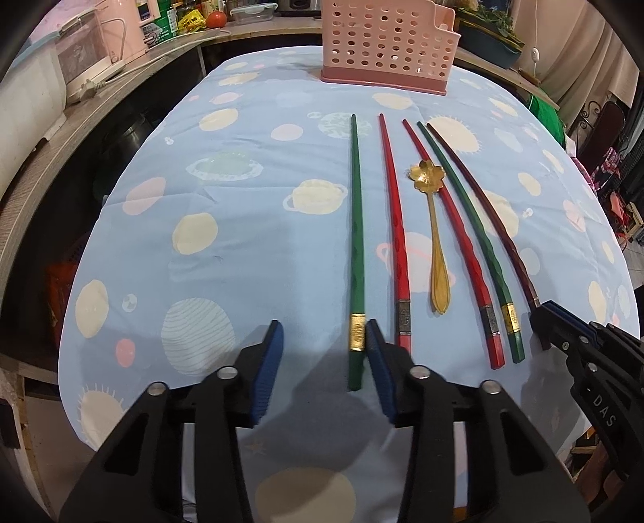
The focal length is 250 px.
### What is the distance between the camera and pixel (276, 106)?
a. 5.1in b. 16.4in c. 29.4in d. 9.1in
d. 9.1in

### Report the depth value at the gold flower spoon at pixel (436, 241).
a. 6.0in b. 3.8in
a. 6.0in

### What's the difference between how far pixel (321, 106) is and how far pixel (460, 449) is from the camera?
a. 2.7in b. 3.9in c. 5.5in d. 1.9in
c. 5.5in

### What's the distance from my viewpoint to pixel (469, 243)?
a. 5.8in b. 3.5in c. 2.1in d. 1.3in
a. 5.8in

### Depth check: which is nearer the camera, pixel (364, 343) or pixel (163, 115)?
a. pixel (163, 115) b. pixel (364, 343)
b. pixel (364, 343)

